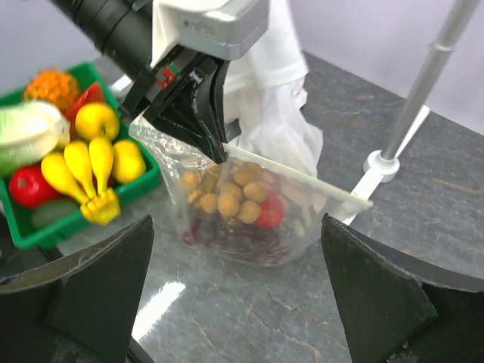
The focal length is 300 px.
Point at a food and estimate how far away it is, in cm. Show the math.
Location: (29, 189)
Opposite edges: (17, 170), (41, 203)
Apparent span = sqrt((41 - 17)^2 + (203 - 170)^2) = 41 px
Real span: about 6.8 cm
Depth = focal length * real span / apparent span = 300 * 6.8 / 41 = 49.8 cm
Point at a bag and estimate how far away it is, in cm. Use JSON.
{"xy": [249, 209], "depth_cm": 33.0}
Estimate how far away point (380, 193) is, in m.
0.53
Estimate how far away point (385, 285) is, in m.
0.08
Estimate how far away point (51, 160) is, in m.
0.46
